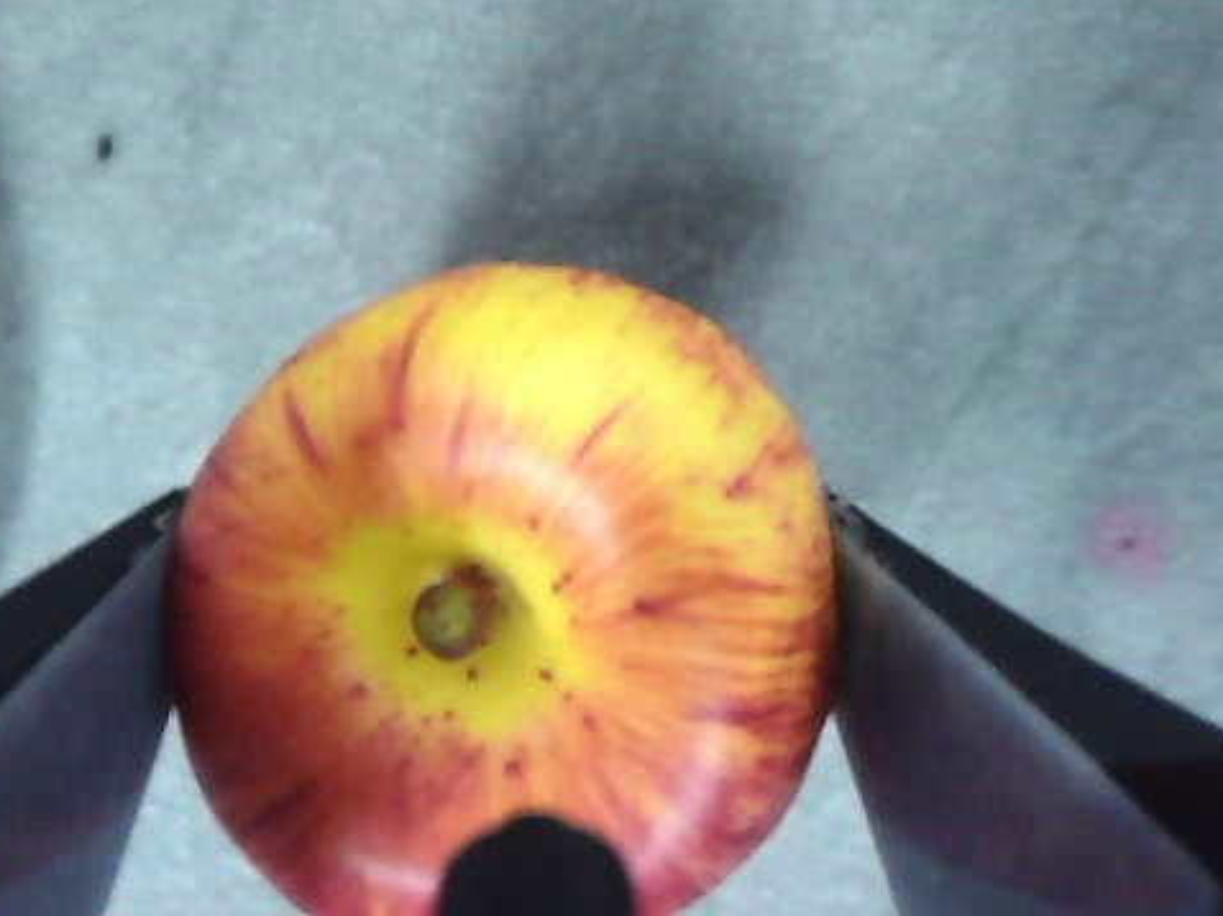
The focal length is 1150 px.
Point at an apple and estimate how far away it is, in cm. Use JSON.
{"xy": [505, 551], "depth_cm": 10.5}
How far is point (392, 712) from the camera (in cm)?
10.5
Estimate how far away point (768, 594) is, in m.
0.104
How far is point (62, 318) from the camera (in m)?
0.176
